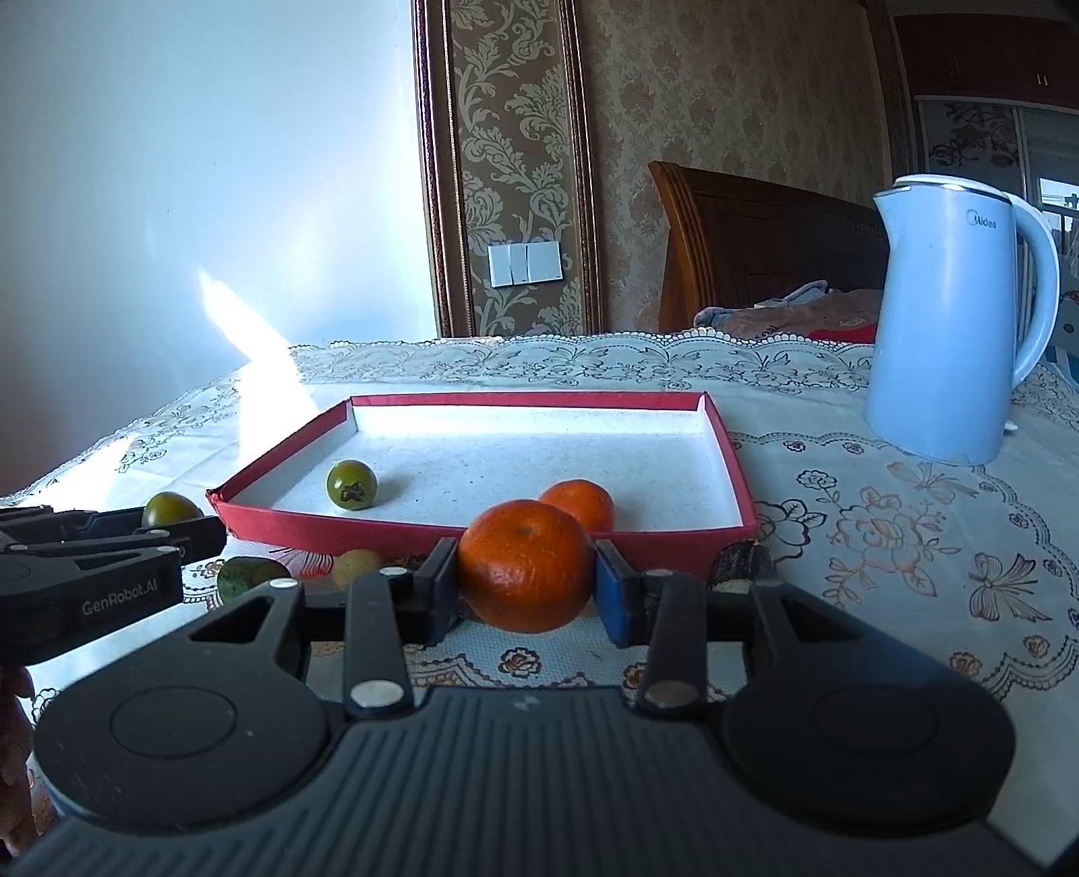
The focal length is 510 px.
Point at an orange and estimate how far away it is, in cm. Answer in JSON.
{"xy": [526, 571], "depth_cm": 11.8}
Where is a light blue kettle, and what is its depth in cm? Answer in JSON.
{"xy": [949, 363], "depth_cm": 28.5}
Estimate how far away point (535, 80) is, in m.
0.931
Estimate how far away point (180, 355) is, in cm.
84.5
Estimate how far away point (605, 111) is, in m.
1.085
